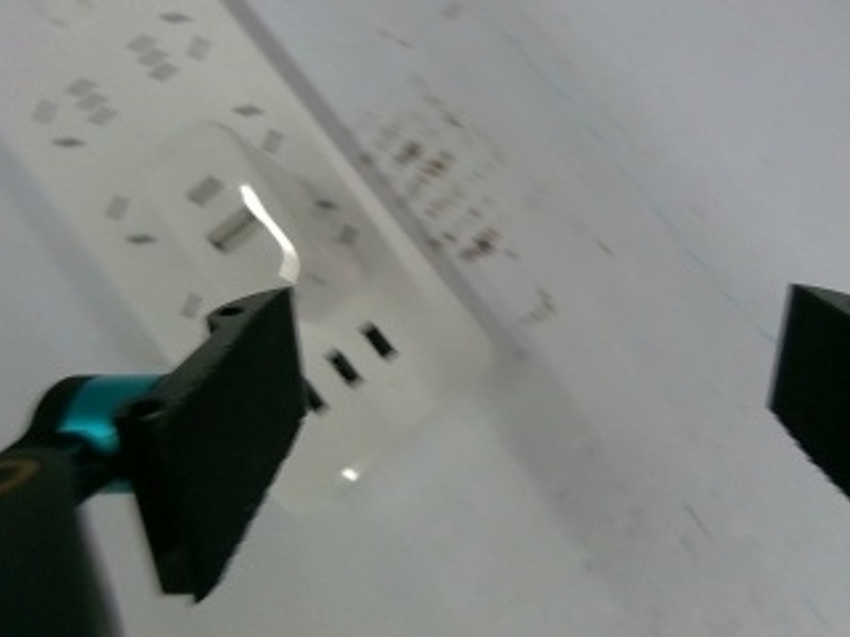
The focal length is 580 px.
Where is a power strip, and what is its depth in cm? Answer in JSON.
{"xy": [131, 94], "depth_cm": 19.1}
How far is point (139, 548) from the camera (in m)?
0.21
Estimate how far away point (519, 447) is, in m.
0.21
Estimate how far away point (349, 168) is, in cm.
19.0
